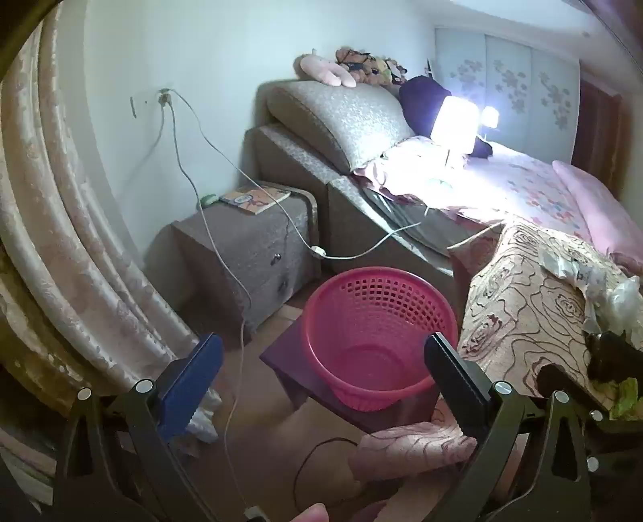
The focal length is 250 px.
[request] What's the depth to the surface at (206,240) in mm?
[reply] Approximately 706mm
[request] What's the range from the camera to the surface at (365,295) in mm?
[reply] Approximately 398mm
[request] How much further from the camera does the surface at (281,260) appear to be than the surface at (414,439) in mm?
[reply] Approximately 708mm
